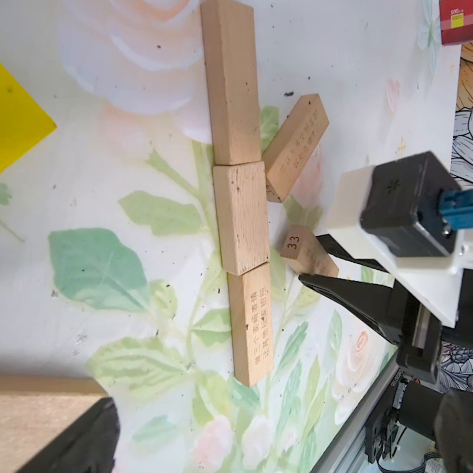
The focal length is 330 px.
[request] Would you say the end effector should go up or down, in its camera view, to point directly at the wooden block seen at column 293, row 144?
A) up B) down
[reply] A) up
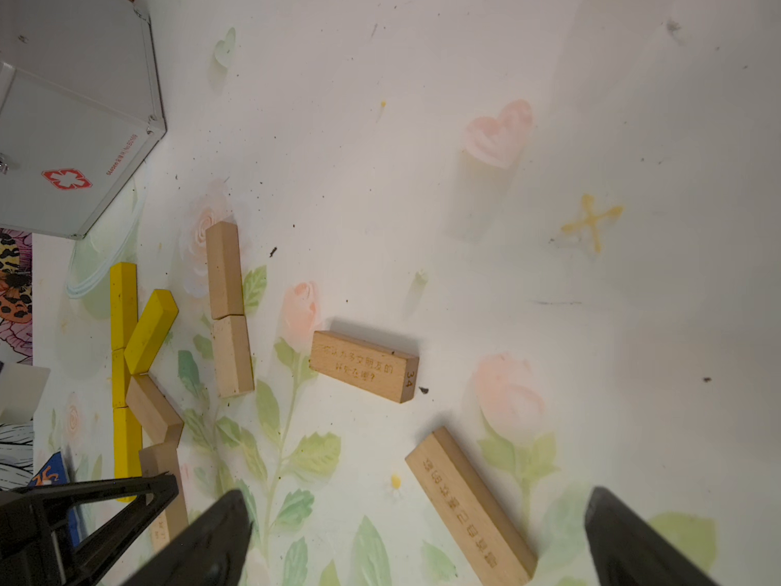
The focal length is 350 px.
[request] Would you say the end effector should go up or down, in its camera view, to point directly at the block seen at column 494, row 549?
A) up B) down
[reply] B) down
